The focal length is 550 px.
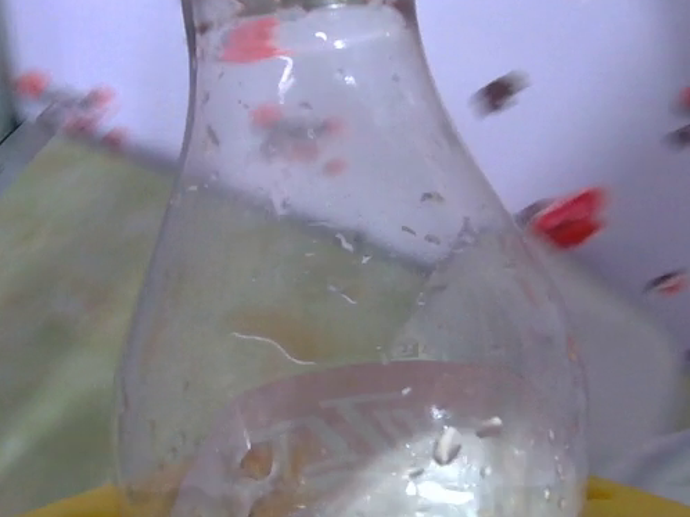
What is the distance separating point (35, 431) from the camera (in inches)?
16.29

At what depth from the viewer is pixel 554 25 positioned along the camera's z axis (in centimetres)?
44.5

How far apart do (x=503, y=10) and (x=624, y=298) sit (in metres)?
0.382

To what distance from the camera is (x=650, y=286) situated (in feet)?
2.036

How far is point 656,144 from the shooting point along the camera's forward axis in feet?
1.636

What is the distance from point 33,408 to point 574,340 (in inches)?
18.86

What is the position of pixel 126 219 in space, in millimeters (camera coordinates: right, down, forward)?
(-219, -38, 557)

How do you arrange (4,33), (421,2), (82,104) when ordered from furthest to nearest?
(82,104) > (4,33) > (421,2)

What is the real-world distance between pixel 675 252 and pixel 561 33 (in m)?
0.289

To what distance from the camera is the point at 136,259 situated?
532mm

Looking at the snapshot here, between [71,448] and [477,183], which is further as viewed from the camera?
[477,183]

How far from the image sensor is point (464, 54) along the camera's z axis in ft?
1.567

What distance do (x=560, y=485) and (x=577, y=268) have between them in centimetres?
59.7

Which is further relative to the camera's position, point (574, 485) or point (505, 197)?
point (505, 197)

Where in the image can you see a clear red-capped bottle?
(340, 300)

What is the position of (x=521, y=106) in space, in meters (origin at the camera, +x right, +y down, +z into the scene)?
(0.163, -0.140, 0.500)

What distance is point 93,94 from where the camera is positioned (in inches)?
22.96

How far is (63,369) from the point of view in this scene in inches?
17.64
